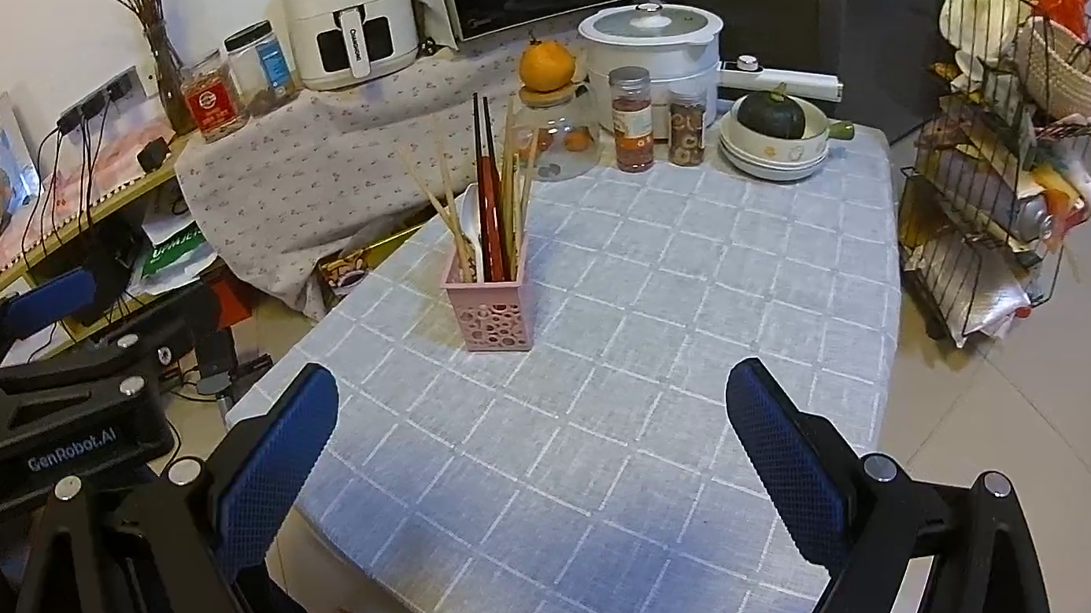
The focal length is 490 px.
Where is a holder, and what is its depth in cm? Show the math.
Position in the image: (491, 312)
Opposite edges: (448, 298), (528, 294)
Size in the image = sqrt((528 - 448)**2 + (298 - 294)**2) = 80 px
Actual size ~ 7.5 cm
Depth = focal length * actual size / size in the image = 490 * 7.5 / 80 = 45.9 cm
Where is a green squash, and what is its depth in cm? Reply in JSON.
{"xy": [771, 112], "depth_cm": 58.8}
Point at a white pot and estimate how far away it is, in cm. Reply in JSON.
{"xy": [674, 42], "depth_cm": 62.5}
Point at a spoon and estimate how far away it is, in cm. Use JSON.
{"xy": [478, 255], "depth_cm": 47.3}
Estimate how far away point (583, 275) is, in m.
0.556
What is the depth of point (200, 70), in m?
0.661
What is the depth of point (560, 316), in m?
0.512
